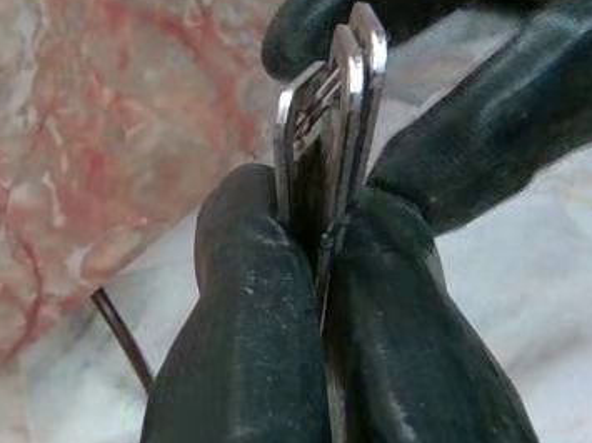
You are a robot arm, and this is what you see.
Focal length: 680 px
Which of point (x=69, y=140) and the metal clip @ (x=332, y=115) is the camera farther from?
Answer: I think point (x=69, y=140).
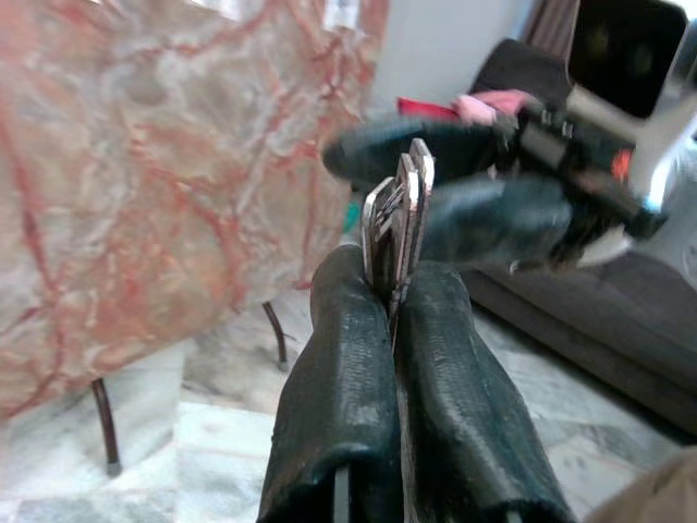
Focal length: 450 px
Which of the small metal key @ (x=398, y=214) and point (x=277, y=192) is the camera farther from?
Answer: I think point (x=277, y=192).
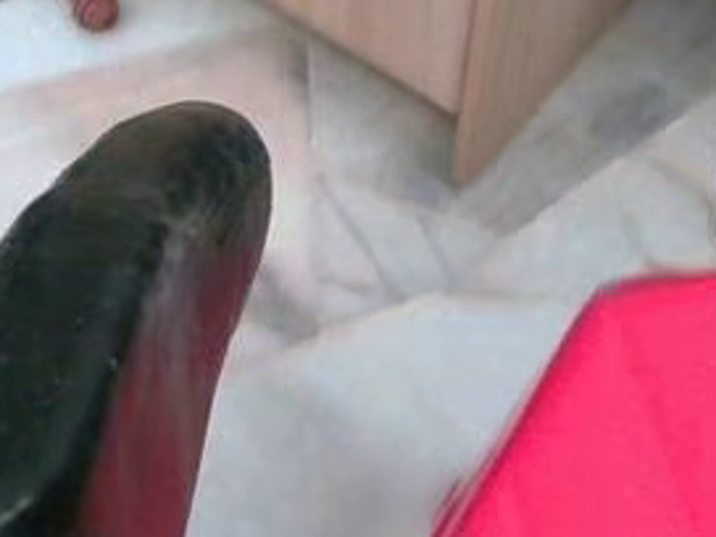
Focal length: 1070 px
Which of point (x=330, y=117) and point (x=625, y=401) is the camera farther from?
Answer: I think point (x=330, y=117).
